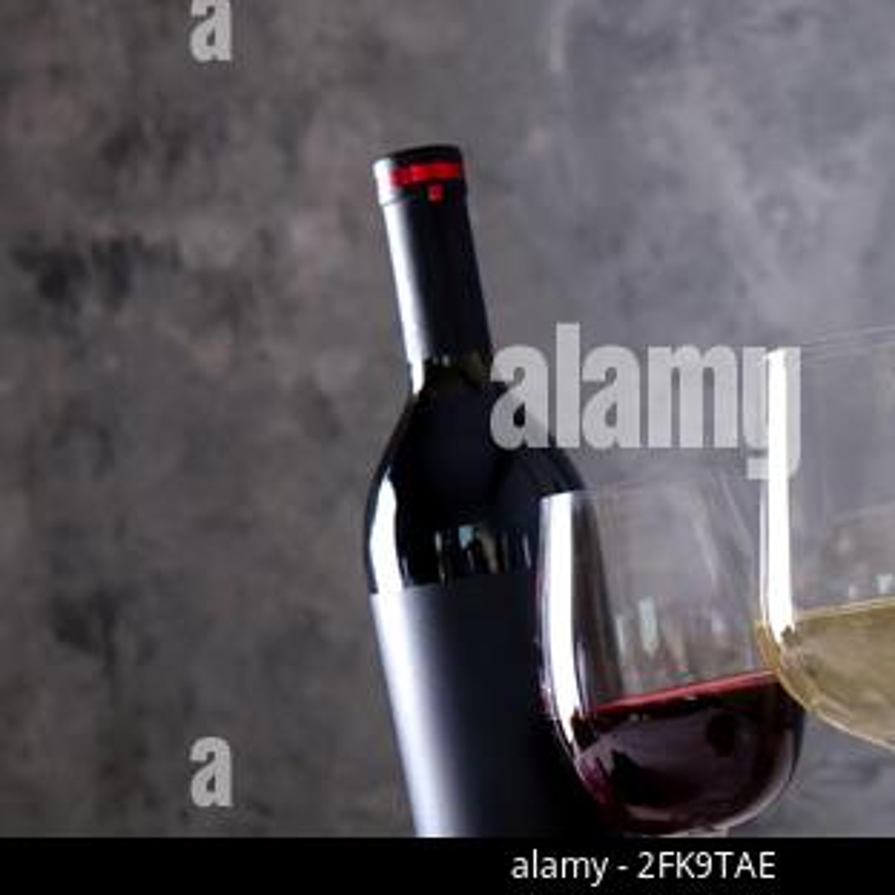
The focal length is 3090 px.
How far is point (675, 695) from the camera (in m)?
0.99
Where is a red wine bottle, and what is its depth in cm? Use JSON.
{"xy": [460, 543], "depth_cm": 107.9}
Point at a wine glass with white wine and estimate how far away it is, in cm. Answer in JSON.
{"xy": [890, 549], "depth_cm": 92.2}
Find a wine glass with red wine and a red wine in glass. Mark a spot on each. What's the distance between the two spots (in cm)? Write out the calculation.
Wine glass with red wine: at (661, 658), depth ≈ 99.0 cm
Red wine in glass: at (689, 753), depth ≈ 98.9 cm
Offset in the image plane ≈ 3.2 cm
Depth offset = 99.0 − 98.9 = 0.1 cm
Straight-line distance = √(offset in the image plane² + depth offset²) = √(3.2² + 0.1²) = 3.2 cm
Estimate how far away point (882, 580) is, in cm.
92.1
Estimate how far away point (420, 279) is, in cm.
108.1
